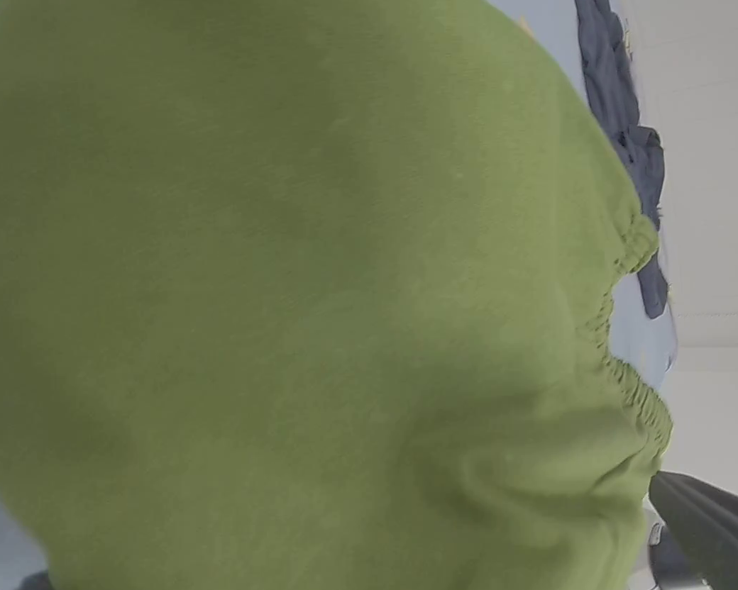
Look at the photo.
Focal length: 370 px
Q1. what's the real distance pixel (x=685, y=273) to pixel (x=656, y=21)
[cm]
A1. My estimate is 64.1 cm.

Q2. Which is at a greater distance from the camera, pixel (x=656, y=21) or pixel (x=625, y=387)?
A2. That would be pixel (x=656, y=21).

Q3. Let me check the distance from pixel (x=660, y=561) to pixel (x=678, y=108). [cm]
A3. Around 89.7 cm.

Q4. In terms of depth, which comes first from the camera: pixel (x=697, y=288) or pixel (x=660, y=561)?
A4. I'd say pixel (x=660, y=561).

